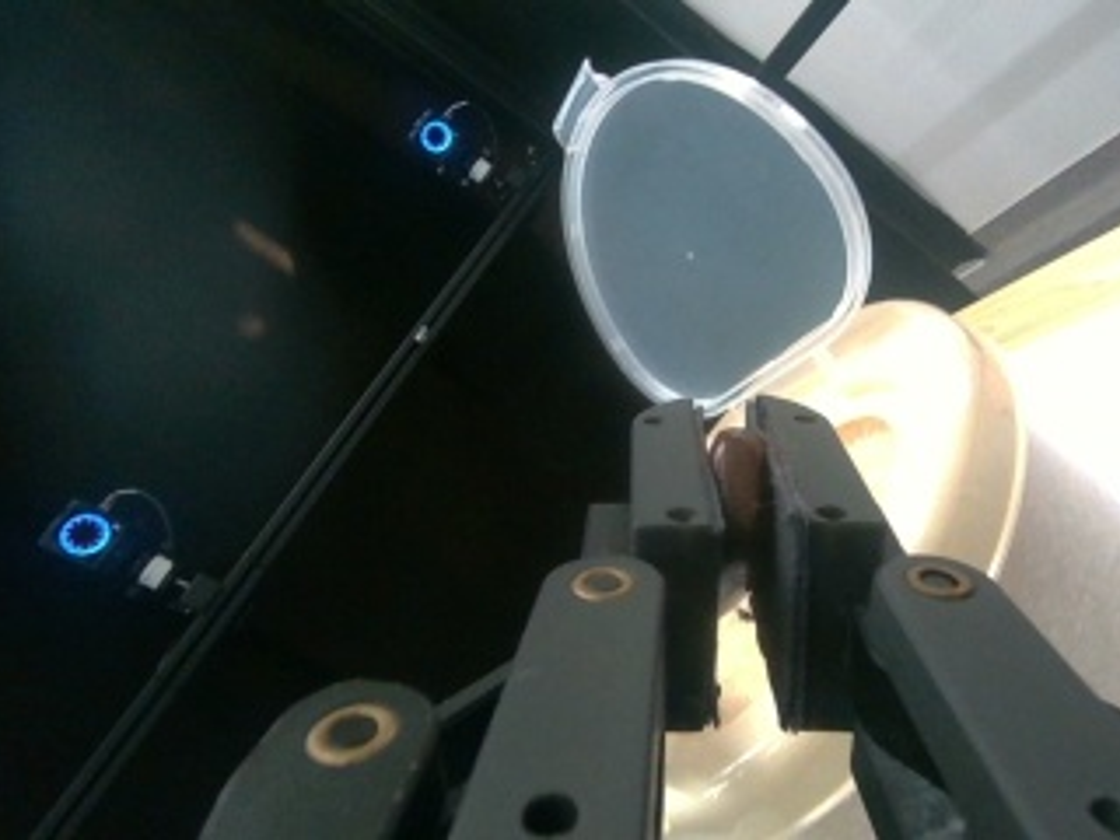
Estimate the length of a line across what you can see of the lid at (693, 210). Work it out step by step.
Real size ≈ 12.8 cm
Endpoints: (605, 77), (793, 359)
Size in pixels = √((793 - 605)² + (359 - 77)²) = 339 px
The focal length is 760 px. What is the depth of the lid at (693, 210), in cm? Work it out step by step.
Depth = focal length · real size / size in pixels = 760 · 12.8 / 339 = 28.7 cm
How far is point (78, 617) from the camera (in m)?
1.049
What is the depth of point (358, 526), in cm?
125.6
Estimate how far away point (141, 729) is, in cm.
102.6
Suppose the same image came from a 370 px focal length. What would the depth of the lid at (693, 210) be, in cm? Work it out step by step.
Depth = focal length · real size / size in pixels = 370 · 12.8 / 339 = 14.0 cm
